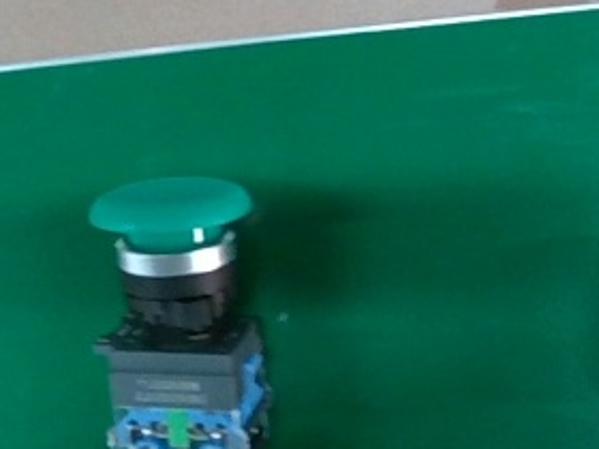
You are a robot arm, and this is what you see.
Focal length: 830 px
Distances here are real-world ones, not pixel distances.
**Between pixel <86, 413> and pixel <550, 71>, how far is it? No need to be exact.**
16cm

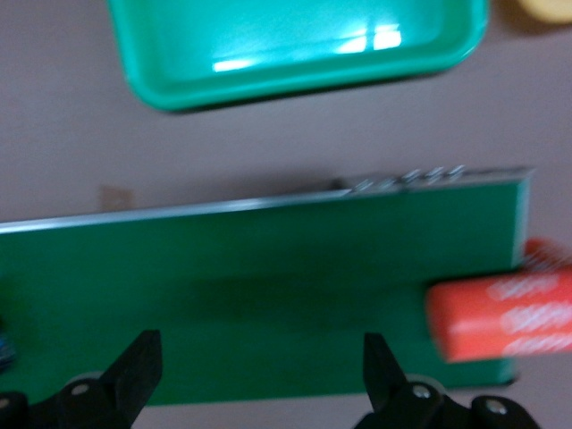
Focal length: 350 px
**Between pixel <376, 399> and pixel <105, 26>, how far is it? No need to be exact.**
30cm

